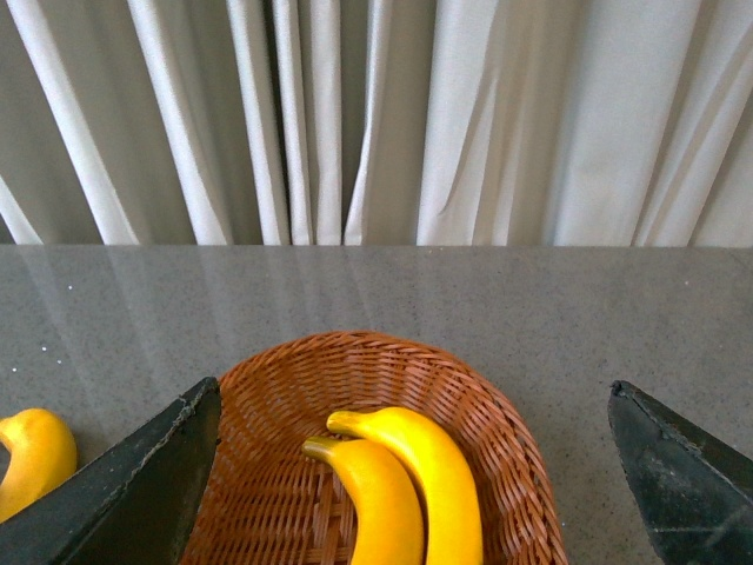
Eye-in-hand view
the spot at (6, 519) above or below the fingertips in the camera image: below
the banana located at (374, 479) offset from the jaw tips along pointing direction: 4 in
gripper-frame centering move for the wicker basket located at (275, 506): 3 in to the left and 8 in down
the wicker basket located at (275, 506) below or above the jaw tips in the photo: below
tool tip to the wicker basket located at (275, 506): 10 in
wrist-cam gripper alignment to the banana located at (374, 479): 0 in to the left and 7 in down
